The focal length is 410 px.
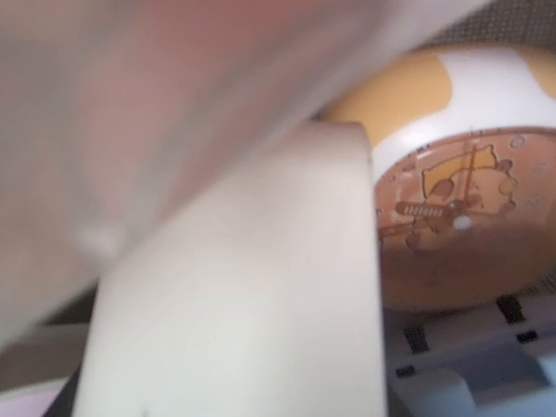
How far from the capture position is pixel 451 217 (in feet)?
0.460

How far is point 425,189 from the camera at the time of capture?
0.131 metres

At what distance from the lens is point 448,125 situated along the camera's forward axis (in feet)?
0.389

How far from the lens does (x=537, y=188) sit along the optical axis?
13.5 centimetres

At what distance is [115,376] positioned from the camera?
0.064 meters

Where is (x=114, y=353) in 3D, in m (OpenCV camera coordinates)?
(-0.026, 0.021, 0.065)

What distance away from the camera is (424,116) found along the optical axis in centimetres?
11.8

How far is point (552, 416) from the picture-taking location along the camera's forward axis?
100 millimetres

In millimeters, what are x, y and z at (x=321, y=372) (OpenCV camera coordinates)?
(6, 23, 68)

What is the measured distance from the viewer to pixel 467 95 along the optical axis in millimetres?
118

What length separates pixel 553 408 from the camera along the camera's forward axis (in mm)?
101
